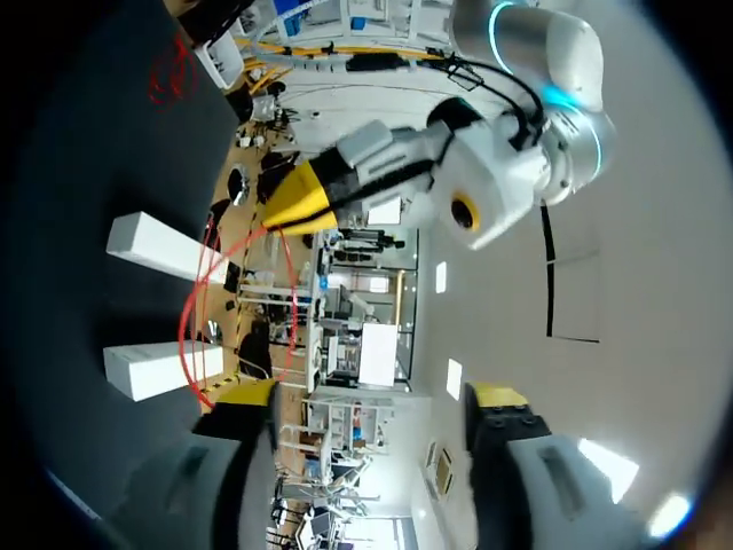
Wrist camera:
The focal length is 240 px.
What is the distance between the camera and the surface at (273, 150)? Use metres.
~2.20 m
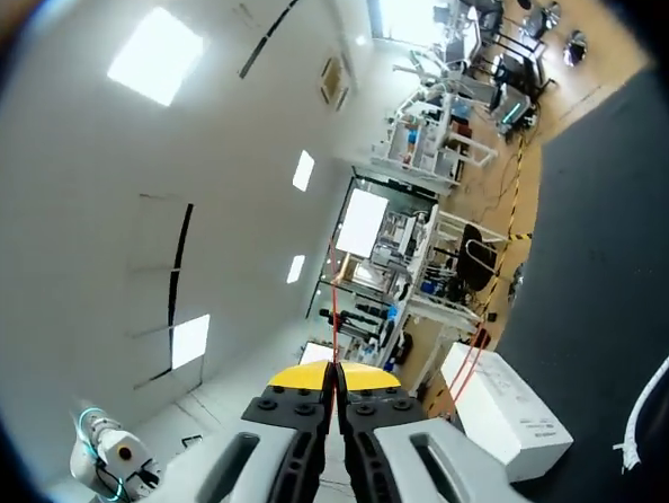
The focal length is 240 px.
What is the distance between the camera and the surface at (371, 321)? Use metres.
~4.15 m
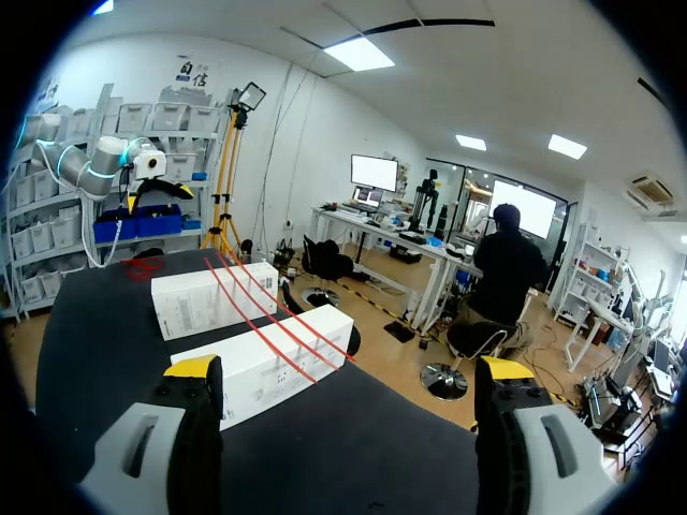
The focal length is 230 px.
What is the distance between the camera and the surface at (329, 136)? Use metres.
~2.95 m
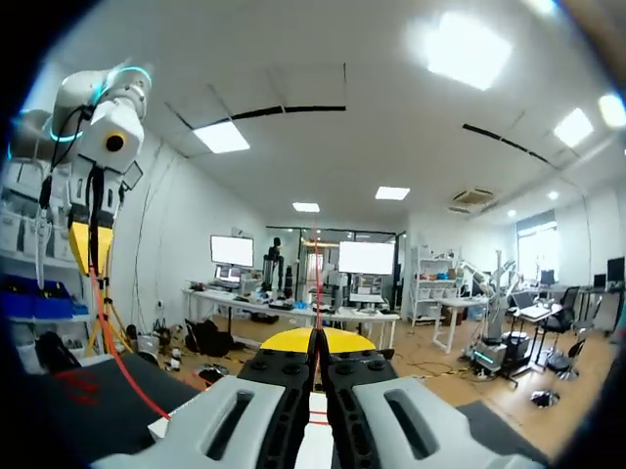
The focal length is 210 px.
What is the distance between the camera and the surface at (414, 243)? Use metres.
~4.44 m
